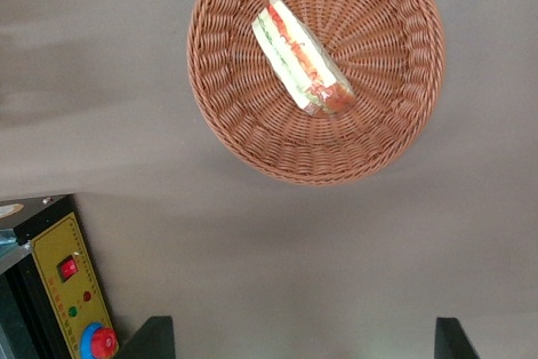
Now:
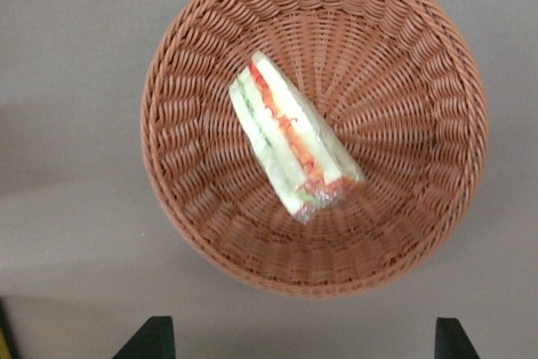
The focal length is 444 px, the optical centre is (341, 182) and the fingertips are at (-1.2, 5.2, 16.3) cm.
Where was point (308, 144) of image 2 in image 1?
[313, 60]
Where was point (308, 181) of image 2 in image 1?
[313, 85]
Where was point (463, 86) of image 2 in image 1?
[426, 22]
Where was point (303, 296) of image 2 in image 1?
[307, 183]
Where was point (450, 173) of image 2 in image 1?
[418, 90]
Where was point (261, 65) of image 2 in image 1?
[276, 5]
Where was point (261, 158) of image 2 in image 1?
[278, 73]
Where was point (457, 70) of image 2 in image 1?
[422, 9]
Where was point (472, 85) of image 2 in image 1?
[432, 21]
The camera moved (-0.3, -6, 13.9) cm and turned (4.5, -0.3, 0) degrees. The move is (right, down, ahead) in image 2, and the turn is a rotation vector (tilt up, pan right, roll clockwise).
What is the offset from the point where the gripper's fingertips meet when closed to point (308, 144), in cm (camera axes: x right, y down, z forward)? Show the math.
Same point in image 1: (313, 60)
Lens distortion: small
With the camera's turn undone = (313, 60) rotated by (-4.5, 0.3, 0) degrees = (316, 97)
Disparity in y = 97 − 144 = -47 px
Pixels from centre = 97 − 182 = -85 px
Depth = (focal length × move down − pixels from centre × move ahead) / disparity = (444 × (-6) − (-85) × 13.9) / (-47) = (-2664 − (-1181.5)) / (-47) = -1482.5 / (-47) = 31.5 cm
Right of the camera = (x − centre x) × depth / focal length = (308 − 341) × 31.5 / 444 = -2.3 cm
Down from the camera = (y − centre y) × depth / focal length = (144 − 182) × 31.5 / 444 = -2.7 cm
Offset = (right, down, depth) − fingertips = (-2.3, -2.7, 31.5) − (-1.2, 5.2, 16.3) = (-1.1, -7.9, 15.2) cm
If I closed now, would that point be between the fingertips? no
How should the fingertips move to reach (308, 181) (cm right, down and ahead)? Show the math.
Same point in image 1: (313, 85)
Lens distortion: small
With the camera's turn undone = (313, 85) rotated by (-4.5, 0.3, 0) degrees = (316, 121)
Disparity in y = 121 − 181 = -60 px
Pixels from centre = 121 − 182 = -61 px
Depth = (focal length × move down − pixels from centre × move ahead) / disparity = (444 × (-6) − (-61) × 13.9) / (-60) = (-2664 − (-847.9)) / (-60) = -1816.1 / (-60) = 30.3 cm
Right of the camera = (x − centre x) × depth / focal length = (308 − 341) × 30.3 / 444 = -2.3 cm
Down from the camera = (y − centre y) × depth / focal length = (181 − 182) × 30.3 / 444 = -0.1 cm
Offset = (right, down, depth) − fingertips = (-2.3, -0.1, 30.3) − (-1.2, 5.2, 16.3) = (-1.1, -5.3, 14.0) cm
If I closed now, would that point be between the fingertips? no
